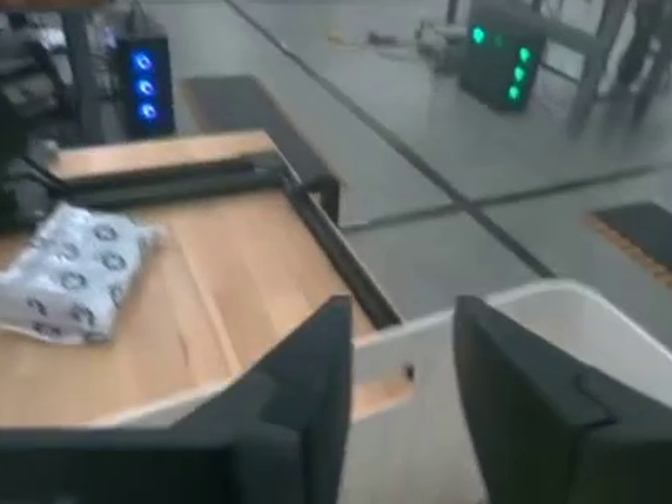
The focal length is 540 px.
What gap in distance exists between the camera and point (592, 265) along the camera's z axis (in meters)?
2.24

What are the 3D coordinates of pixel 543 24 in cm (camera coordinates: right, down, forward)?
(124.1, -136.4, 316.1)

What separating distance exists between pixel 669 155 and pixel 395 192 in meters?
1.86

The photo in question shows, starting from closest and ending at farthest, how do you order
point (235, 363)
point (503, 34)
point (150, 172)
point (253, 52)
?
point (235, 363) → point (150, 172) → point (503, 34) → point (253, 52)

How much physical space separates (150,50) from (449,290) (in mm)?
1740

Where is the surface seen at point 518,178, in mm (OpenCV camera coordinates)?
(966, -389, 2827)

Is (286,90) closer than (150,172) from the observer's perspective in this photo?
No

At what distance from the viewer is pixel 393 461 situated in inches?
12.26

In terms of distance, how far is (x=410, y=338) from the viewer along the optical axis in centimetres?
26.5

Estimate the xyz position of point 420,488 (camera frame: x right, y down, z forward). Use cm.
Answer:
(5.3, 14.8, 33.9)

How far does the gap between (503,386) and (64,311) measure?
1.701ft

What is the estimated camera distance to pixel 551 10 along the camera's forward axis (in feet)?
11.68

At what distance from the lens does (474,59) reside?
361.0cm

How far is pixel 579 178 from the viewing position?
2.88 meters

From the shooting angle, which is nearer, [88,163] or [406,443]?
[406,443]

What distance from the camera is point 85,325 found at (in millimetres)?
516

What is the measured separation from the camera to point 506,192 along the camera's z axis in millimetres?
2696

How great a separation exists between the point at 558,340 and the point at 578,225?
2.42 meters

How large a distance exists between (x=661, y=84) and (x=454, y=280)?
2.46 metres

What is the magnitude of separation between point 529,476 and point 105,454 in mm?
56

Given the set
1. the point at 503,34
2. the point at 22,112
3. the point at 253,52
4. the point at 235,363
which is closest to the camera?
the point at 22,112

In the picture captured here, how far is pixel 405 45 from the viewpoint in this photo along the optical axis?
14.315ft

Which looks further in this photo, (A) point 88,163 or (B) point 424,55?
(B) point 424,55
